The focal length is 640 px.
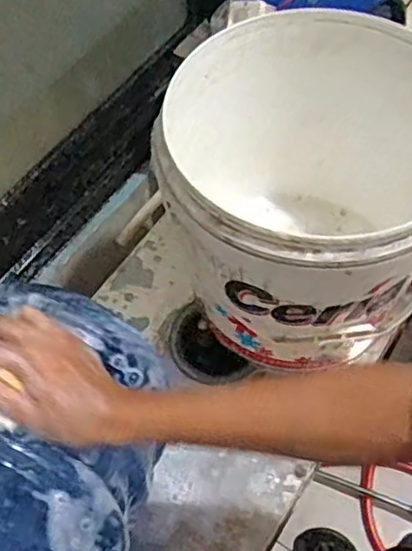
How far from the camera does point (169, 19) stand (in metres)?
1.008

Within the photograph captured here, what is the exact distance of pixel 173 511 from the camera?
707 millimetres

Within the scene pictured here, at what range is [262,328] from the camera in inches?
27.24

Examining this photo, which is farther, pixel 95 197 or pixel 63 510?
pixel 95 197

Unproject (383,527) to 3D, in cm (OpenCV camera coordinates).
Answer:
(36.2, 51.5, 130.0)

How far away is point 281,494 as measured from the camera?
2.376ft

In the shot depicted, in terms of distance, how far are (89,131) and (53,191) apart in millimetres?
102

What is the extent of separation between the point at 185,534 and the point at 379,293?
33.5cm

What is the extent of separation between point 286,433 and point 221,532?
29.8cm

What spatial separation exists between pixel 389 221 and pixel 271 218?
0.165 metres

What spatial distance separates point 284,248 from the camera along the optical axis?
546mm

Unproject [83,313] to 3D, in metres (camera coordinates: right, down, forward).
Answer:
(-0.114, 0.036, 0.588)

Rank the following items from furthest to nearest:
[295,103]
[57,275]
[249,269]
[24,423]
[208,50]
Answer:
1. [57,275]
2. [295,103]
3. [208,50]
4. [249,269]
5. [24,423]

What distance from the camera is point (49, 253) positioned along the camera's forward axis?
0.925 metres

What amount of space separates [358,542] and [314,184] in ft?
2.713

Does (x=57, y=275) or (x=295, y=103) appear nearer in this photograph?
(x=295, y=103)

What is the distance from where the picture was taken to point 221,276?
2.161ft

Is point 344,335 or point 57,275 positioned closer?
point 344,335

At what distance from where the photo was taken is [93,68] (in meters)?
1.011

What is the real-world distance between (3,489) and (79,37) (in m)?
0.722

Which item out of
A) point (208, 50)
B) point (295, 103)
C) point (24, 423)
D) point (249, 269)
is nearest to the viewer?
point (24, 423)

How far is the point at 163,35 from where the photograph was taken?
3.359ft

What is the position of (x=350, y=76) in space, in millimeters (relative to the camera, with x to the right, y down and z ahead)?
(165, -227, 738)
